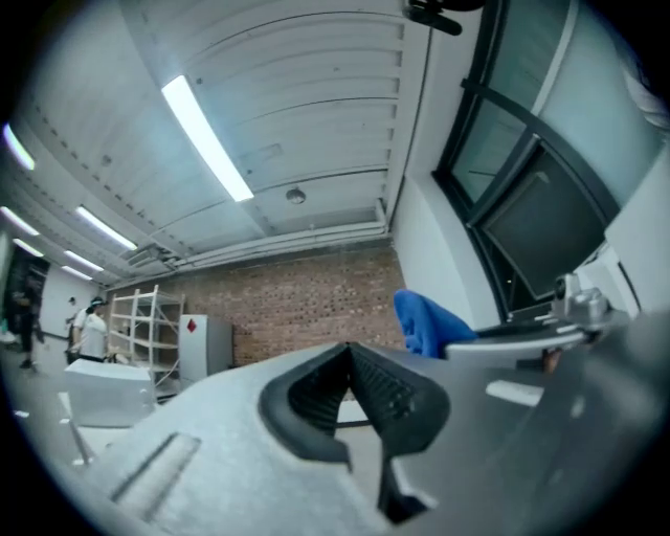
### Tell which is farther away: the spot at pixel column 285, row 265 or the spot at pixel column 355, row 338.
the spot at pixel column 285, row 265

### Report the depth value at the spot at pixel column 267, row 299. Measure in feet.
6.9 ft

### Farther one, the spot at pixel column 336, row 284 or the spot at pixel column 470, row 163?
the spot at pixel column 336, row 284

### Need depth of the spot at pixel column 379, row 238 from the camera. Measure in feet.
7.6 ft

